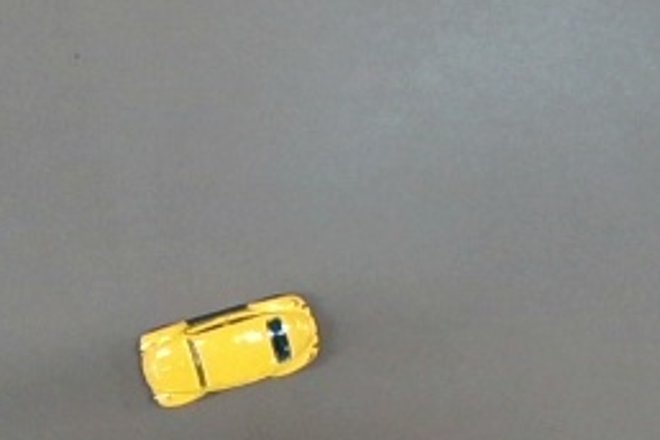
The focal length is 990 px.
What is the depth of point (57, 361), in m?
0.61
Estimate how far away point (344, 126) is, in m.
0.59
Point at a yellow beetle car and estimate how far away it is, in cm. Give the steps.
Pixel: (234, 354)
Edges: (145, 374), (317, 325)
Size in pixels = sqrt((317 - 145)^2 + (374 - 325)^2) = 179 px
Physical size ≈ 10.2 cm
Distance = focal length * physical size / size in pixels = 990 * 10.2 / 179 = 56.4 cm
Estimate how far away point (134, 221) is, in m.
0.60
